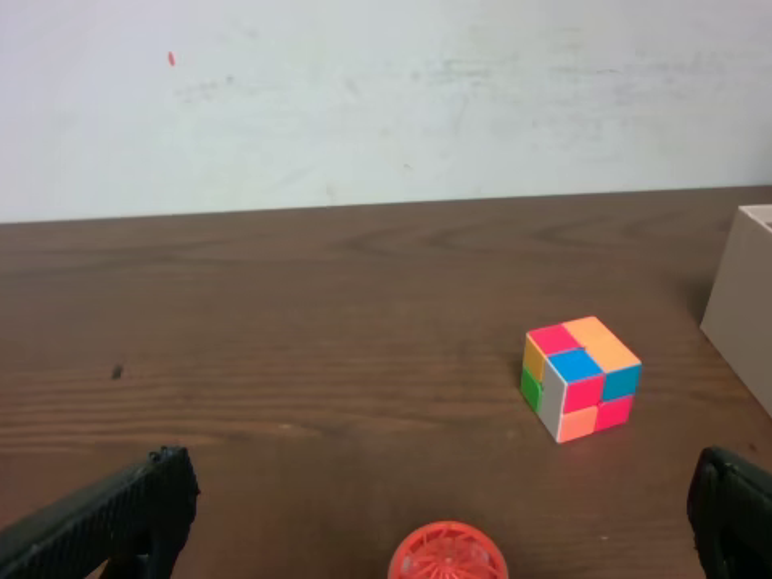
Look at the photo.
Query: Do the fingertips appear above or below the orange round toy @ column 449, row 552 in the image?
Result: Above.
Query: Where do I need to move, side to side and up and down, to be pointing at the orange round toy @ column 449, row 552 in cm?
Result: Right by 0.8 centimetres / down by 13.2 centimetres.
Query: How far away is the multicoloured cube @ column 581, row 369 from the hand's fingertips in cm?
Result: 21.3 centimetres.
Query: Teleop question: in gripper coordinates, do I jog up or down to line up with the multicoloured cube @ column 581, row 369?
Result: Down.
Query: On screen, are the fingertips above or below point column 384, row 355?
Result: Below.
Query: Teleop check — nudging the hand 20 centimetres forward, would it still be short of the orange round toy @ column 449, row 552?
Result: No.
